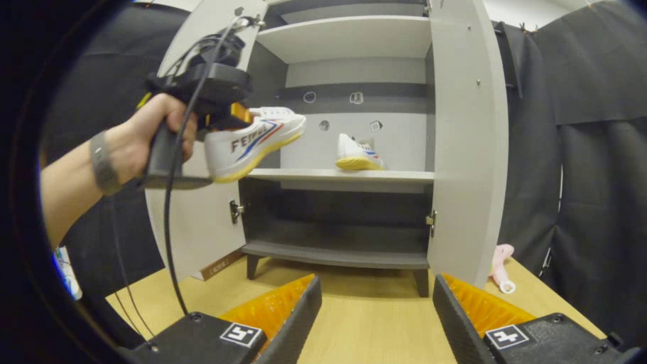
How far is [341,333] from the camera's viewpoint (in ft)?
1.158

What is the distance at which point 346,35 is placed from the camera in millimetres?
552

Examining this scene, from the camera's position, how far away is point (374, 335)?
33.5 centimetres

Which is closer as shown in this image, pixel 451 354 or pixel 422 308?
pixel 451 354

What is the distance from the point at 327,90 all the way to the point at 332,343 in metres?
0.826

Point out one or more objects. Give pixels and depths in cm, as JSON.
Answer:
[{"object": "shoe cabinet", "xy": [346, 143], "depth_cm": 44.8}, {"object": "wooden floor", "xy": [375, 349], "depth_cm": 29.6}]

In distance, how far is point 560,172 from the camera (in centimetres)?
65.0

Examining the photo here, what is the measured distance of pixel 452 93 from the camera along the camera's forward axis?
0.290 metres

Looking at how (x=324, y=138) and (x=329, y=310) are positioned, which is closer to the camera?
(x=329, y=310)

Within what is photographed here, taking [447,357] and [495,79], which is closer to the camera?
[495,79]

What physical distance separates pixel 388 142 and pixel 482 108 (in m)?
0.532

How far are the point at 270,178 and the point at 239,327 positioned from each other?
1.907ft

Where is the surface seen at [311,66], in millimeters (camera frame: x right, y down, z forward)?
(-71, -493, 765)

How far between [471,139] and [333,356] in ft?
1.455

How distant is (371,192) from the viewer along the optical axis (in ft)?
2.331

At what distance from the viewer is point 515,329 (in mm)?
46

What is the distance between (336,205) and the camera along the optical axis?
748 mm

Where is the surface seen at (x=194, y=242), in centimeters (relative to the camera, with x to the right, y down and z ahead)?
(-27.6, 13.2, 40.4)
